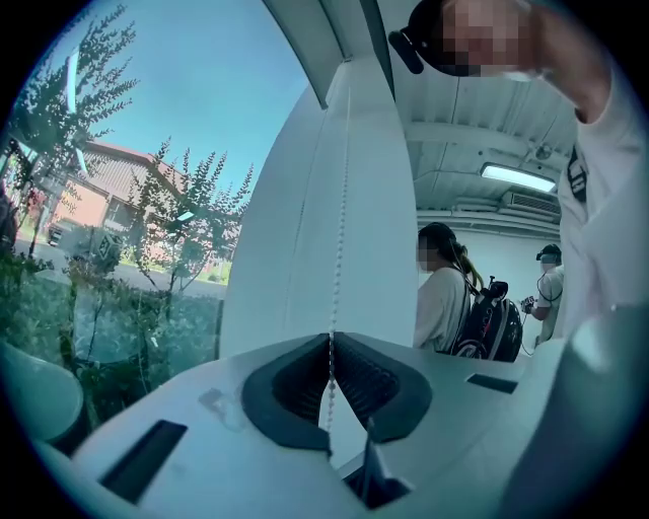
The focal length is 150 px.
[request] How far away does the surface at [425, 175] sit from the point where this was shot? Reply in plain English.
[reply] Estimated at 5.9 feet.
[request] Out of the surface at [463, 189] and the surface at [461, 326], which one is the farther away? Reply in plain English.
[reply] The surface at [463, 189] is further away.
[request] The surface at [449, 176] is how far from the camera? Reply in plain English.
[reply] Looks like 5.4 feet.
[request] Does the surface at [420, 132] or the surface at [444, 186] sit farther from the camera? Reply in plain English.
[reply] The more distant is the surface at [444, 186].
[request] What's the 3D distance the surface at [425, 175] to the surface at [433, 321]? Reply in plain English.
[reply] It's about 7.1 feet.
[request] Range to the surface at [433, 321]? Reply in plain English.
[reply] That's 1.6 feet.
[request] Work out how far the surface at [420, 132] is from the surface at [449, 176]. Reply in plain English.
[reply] roughly 3.1 feet
